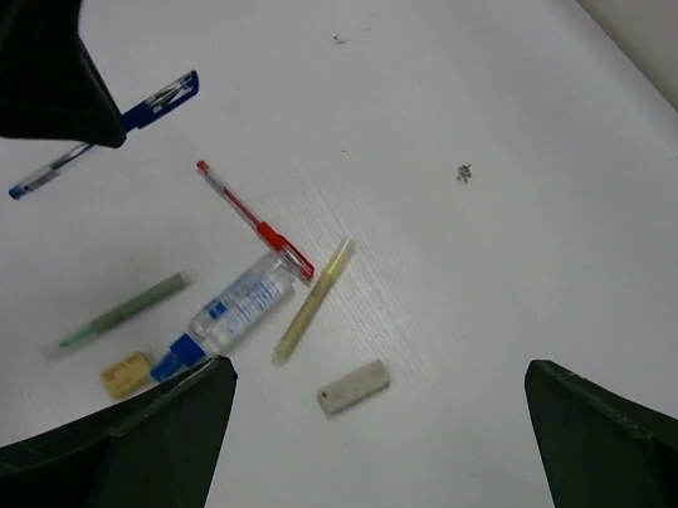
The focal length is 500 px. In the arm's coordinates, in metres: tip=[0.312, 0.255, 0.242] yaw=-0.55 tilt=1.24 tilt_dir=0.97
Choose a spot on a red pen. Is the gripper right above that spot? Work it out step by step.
Red pen: at (303, 269)
Where the gripper would land: (340, 448)
Error right in the picture: about -0.034 m
Error up in the picture: about 0.141 m
Picture right, in the arm's axes = (cos(yaw), sin(yaw)) = (cos(-0.55), sin(-0.55)) = (0.853, -0.523)
Picture up, in the arm's axes = (-sin(yaw), cos(yaw)) = (0.523, 0.853)
Move = error right * picture right + error up * picture up = -0.034 * (0.853, -0.523) + 0.141 * (0.523, 0.853) = (0.045, 0.138) m
Target = tip + move = (0.312, 0.255) + (0.045, 0.138) = (0.357, 0.393) m
Distance to move = sqrt(0.045^2 + 0.138^2) = 0.145 m
Lined up (within 0.02 m)? 0.145 >= 0.02, so no
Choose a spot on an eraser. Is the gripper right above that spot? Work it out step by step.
Eraser: at (127, 376)
Where the gripper would land: (340, 448)
Error right in the picture: about -0.157 m
Error up in the picture: about 0.047 m
Picture right, in the arm's axes = (cos(yaw), sin(yaw)) = (cos(-0.55), sin(-0.55)) = (0.853, -0.523)
Picture up, in the arm's axes = (-sin(yaw), cos(yaw)) = (0.523, 0.853)
Move = error right * picture right + error up * picture up = -0.157 * (0.853, -0.523) + 0.047 * (0.523, 0.853) = (-0.109, 0.122) m
Target = tip + move = (0.312, 0.255) + (-0.109, 0.122) = (0.203, 0.377) m
Distance to move = sqrt((-0.109)^2 + 0.122^2) = 0.164 m
Lined up (within 0.02 m)? 0.164 >= 0.02, so no
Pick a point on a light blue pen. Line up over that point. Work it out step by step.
Light blue pen: at (184, 88)
Where the gripper would land: (340, 448)
Error right in the picture: about -0.107 m
Error up in the picture: about 0.197 m
Picture right, in the arm's axes = (cos(yaw), sin(yaw)) = (cos(-0.55), sin(-0.55)) = (0.853, -0.523)
Picture up, in the arm's axes = (-sin(yaw), cos(yaw)) = (0.523, 0.853)
Move = error right * picture right + error up * picture up = -0.107 * (0.853, -0.523) + 0.197 * (0.523, 0.853) = (0.012, 0.224) m
Target = tip + move = (0.312, 0.255) + (0.012, 0.224) = (0.324, 0.479) m
Distance to move = sqrt(0.012^2 + 0.224^2) = 0.224 m
Lined up to begin with (within 0.02 m)? 0.224 >= 0.02, so no
